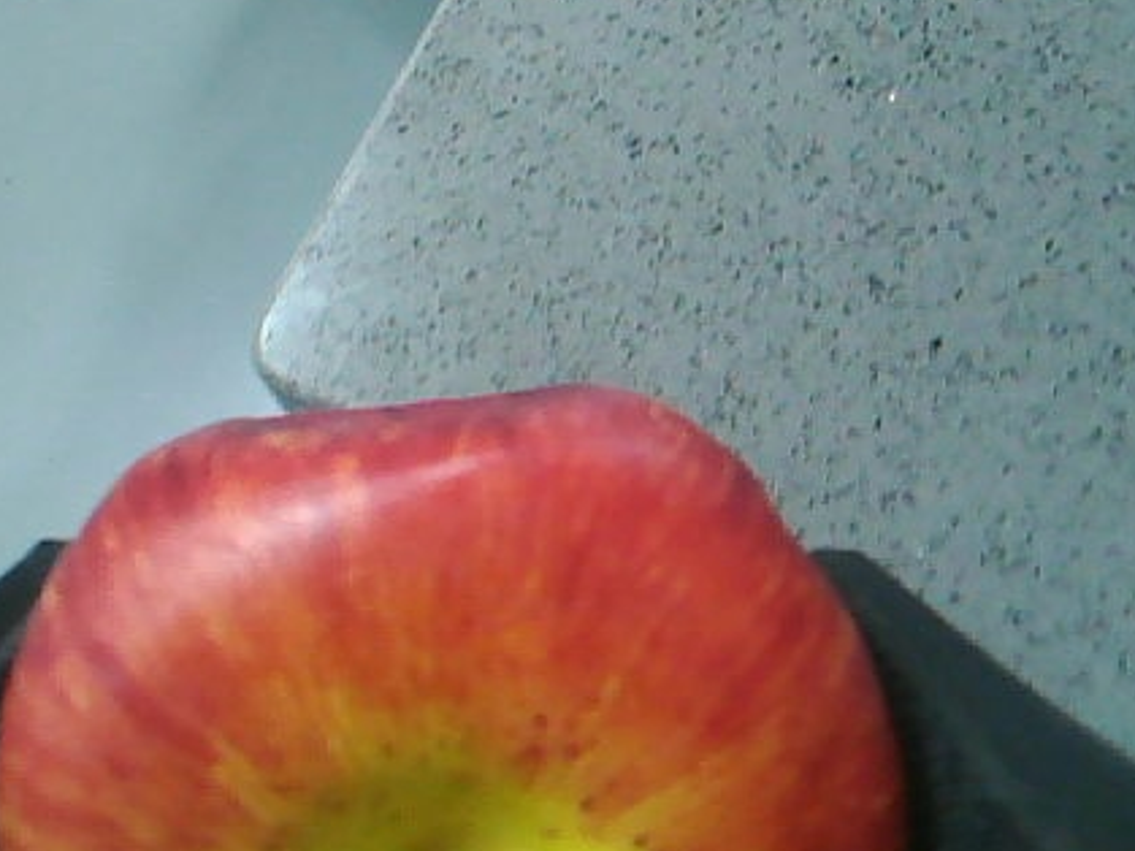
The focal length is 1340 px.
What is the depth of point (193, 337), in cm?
122.5
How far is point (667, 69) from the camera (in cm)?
34.7
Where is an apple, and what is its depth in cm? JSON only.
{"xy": [445, 700], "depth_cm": 8.6}
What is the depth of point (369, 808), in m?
0.087
